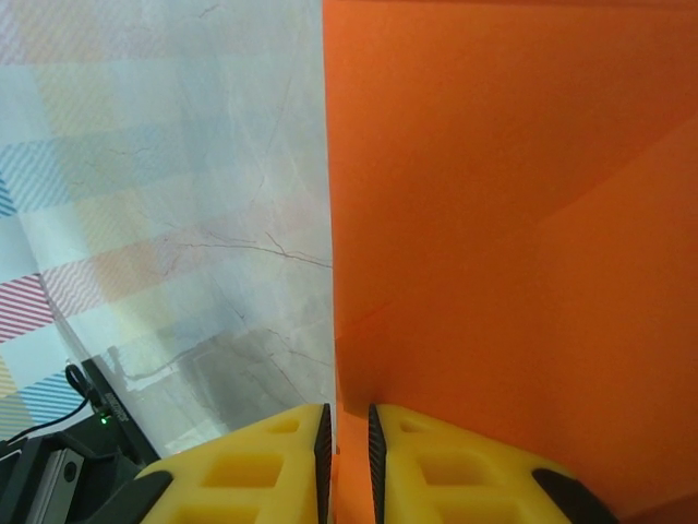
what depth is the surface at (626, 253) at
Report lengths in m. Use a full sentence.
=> The z-distance from the camera to the surface at (626, 253) is 0.047 m.
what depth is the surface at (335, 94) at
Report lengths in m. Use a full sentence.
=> The z-distance from the camera to the surface at (335, 94) is 0.070 m.
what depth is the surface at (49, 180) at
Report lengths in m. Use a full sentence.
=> The z-distance from the camera to the surface at (49, 180) is 0.281 m.
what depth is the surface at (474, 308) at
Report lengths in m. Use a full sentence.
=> The z-distance from the camera to the surface at (474, 308) is 0.064 m.
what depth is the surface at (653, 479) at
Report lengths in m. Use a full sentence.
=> The z-distance from the camera to the surface at (653, 479) is 0.054 m.
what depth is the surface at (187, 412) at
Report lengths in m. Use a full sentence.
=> The z-distance from the camera to the surface at (187, 412) is 0.224 m.
